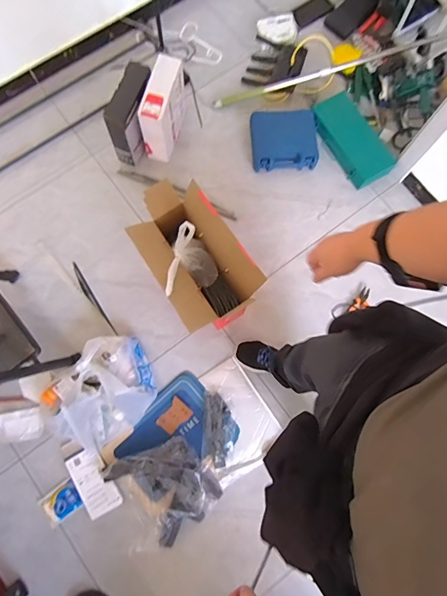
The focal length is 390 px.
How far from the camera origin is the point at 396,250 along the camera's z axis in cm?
45.4

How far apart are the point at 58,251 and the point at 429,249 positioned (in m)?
1.293

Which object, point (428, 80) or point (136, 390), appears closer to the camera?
point (136, 390)

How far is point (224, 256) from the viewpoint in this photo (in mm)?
1118

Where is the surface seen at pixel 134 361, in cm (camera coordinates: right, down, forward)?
(-29.5, 21.1, 128.1)

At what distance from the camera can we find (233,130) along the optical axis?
1.480m

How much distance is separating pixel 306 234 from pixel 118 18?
3.450ft

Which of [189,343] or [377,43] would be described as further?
[377,43]

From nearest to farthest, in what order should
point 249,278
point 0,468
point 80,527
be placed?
point 249,278 → point 80,527 → point 0,468

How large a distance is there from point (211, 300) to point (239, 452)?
0.508 metres

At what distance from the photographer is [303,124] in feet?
4.766

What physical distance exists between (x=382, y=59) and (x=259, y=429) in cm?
148.5

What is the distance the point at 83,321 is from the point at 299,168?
3.186ft

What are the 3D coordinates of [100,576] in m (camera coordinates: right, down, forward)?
(-0.377, 0.853, 1.183)

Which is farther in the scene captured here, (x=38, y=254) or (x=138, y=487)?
(x=38, y=254)

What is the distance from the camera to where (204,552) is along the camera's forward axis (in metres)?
1.279

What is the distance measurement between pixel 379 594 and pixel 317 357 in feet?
1.527

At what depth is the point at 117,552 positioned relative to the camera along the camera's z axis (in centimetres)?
120.0

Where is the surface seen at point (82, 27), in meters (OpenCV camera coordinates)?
(-0.545, -1.044, 1.491)

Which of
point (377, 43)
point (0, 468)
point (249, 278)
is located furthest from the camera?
point (377, 43)

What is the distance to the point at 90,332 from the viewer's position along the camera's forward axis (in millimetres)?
1350

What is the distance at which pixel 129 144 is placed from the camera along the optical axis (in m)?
1.321

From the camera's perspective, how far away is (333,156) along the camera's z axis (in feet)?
4.774
